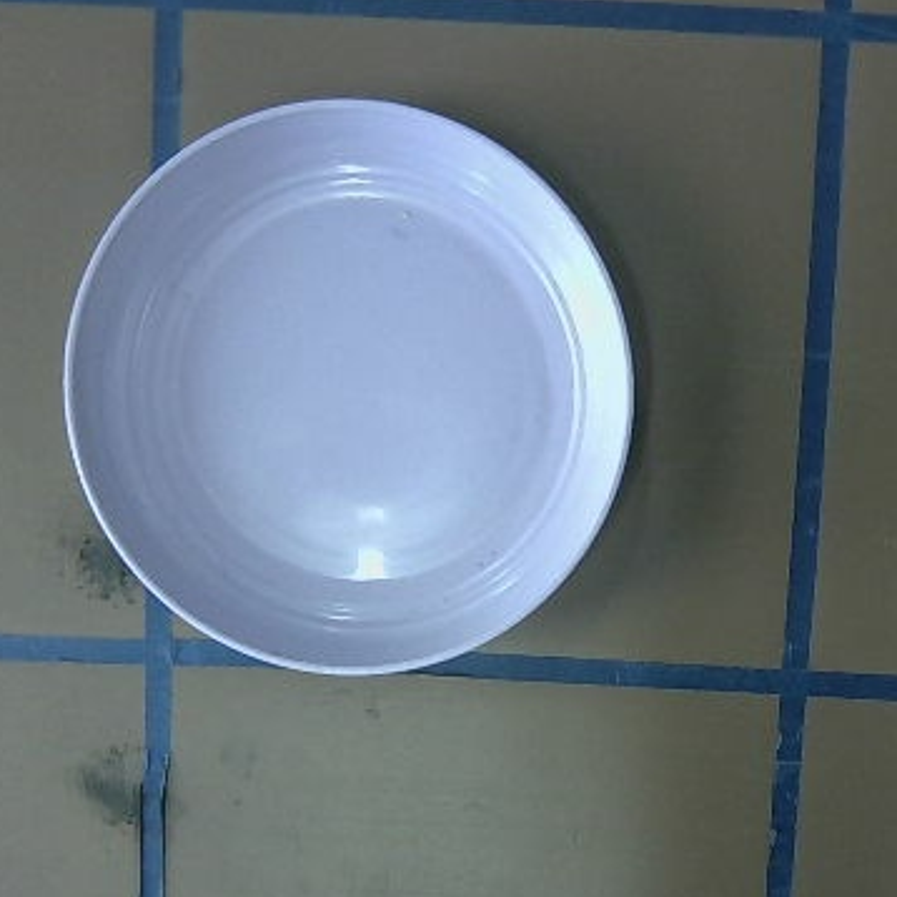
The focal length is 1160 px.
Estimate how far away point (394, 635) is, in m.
0.420
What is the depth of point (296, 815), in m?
0.443
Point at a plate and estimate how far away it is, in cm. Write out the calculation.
Location: (352, 374)
Opposite edges: (348, 101), (348, 672)
Size in the image = 672 - 101 = 571 px
True size ≈ 19.8 cm
Distance from the camera = focal length · true size / size in the image = 1160 · 19.8 / 571 = 40.2 cm
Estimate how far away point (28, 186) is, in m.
0.425
